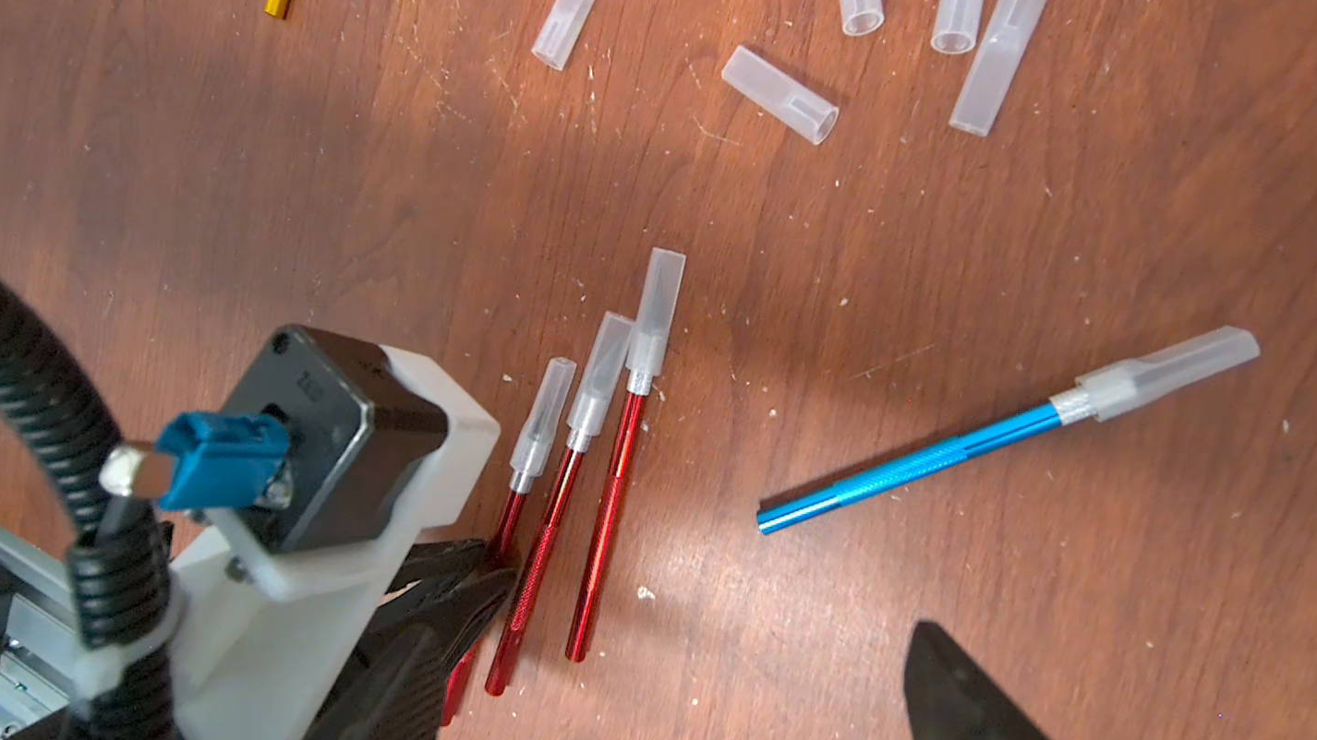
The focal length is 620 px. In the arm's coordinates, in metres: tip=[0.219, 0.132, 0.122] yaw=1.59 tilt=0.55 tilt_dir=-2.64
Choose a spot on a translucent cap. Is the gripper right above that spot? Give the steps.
Translucent cap: at (1121, 387)
Spot straight below the gripper: (776, 480)
Offset right in the image: about 0.097 m
Offset up in the image: about 0.033 m
Image right, in the arm's axes = (cos(yaw), sin(yaw)) = (cos(1.59), sin(1.59)) = (-0.019, 1.000)
Image up, in the arm's axes = (-sin(yaw), cos(yaw)) = (-1.000, -0.019)
Move = offset right * image right + offset up * image up = 0.097 * (-0.019, 1.000) + 0.033 * (-1.000, -0.019) = (-0.035, 0.096) m
Target = tip + move = (0.219, 0.132) + (-0.035, 0.096) = (0.184, 0.228) m
Length of the move = sqrt((-0.035)^2 + 0.096^2) = 0.102 m
Lined up (within 0.02 m)? 0.102 >= 0.02, so no
